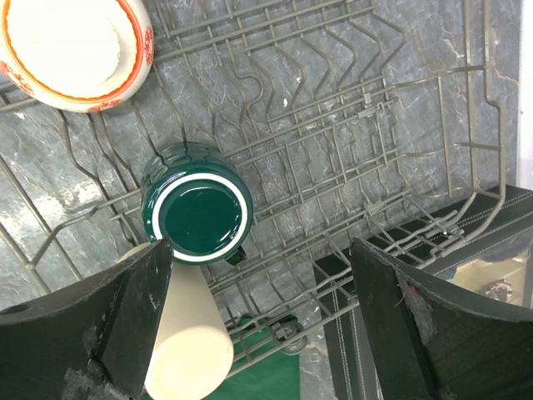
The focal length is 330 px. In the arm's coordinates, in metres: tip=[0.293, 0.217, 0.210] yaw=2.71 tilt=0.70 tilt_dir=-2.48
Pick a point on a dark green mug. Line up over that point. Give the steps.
Dark green mug: at (196, 200)
Going straight down, the gripper lands at: (213, 198)
Offset right in the image ≈ -0.012 m
Offset up in the image ≈ -0.001 m
Image right, in the arm's axes = (cos(yaw), sin(yaw)) = (cos(2.71), sin(2.71)) = (-0.908, 0.418)
Image up, in the arm's axes = (-sin(yaw), cos(yaw)) = (-0.418, -0.908)
Move = offset right · image right + offset up · image up = -0.012 · (-0.908, 0.418) + (-0.001) · (-0.418, -0.908) = (0.011, -0.004) m
Target = tip + move = (0.293, 0.217) + (0.011, -0.004) = (0.304, 0.213) m
Length of the move = √(0.011² + (-0.004)²) = 0.012 m
Lined up already (within 0.02 m)? 0.012 < 0.02, so yes
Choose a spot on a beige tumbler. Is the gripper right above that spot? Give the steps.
Beige tumbler: at (191, 360)
Going straight down, the gripper lands at: (213, 198)
Offset right in the image ≈ -0.028 m
Offset up in the image ≈ -0.098 m
Image right, in the arm's axes = (cos(yaw), sin(yaw)) = (cos(2.71), sin(2.71)) = (-0.908, 0.418)
Image up, in the arm's axes = (-sin(yaw), cos(yaw)) = (-0.418, -0.908)
Move = offset right · image right + offset up · image up = -0.028 · (-0.908, 0.418) + (-0.098) · (-0.418, -0.908) = (0.066, 0.077) m
Target = tip + move = (0.293, 0.217) + (0.066, 0.077) = (0.359, 0.294) m
Length of the move = √(0.066² + 0.077²) = 0.101 m
Lined up (within 0.02 m)? 0.101 ≥ 0.02, so no
